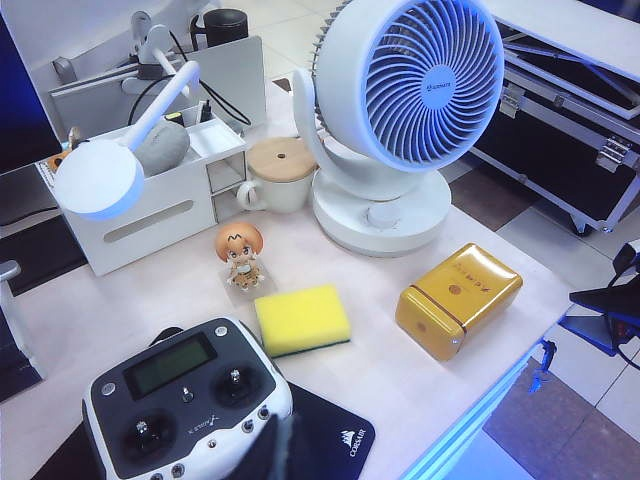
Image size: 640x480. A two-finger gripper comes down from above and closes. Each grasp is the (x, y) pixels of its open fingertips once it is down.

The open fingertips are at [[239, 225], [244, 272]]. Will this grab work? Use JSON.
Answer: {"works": true}

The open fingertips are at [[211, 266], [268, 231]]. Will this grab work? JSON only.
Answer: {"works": true}

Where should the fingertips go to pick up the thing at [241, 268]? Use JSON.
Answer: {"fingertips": [[211, 246], [265, 252]]}

